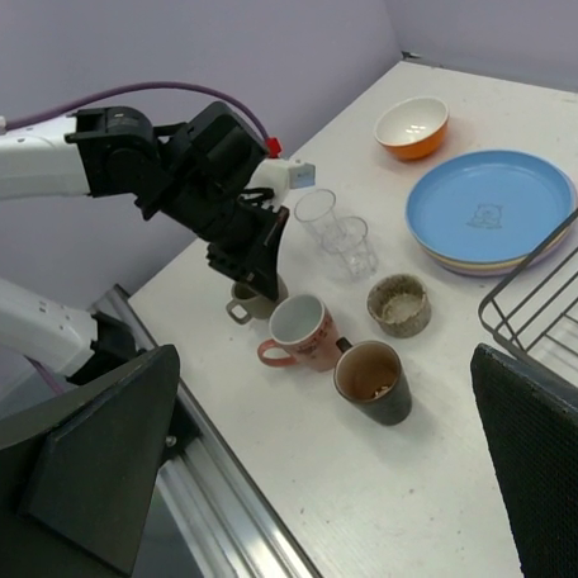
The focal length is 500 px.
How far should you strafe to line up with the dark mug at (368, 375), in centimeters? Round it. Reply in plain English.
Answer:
Measured left/right from the fingertips, the dark mug at (368, 375) sits 5 centimeters right.
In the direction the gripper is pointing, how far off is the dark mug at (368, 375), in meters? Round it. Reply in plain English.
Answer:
The forward distance from the fingertips along the tool axis to the dark mug at (368, 375) is 0.18 meters.
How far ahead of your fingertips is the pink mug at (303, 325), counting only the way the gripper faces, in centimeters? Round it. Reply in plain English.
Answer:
The pink mug at (303, 325) lies ahead of the gripper tips, along the gripper axis, by 25 centimeters.
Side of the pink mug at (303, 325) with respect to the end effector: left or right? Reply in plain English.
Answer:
From the hand's current position, the pink mug at (303, 325) is to the left.
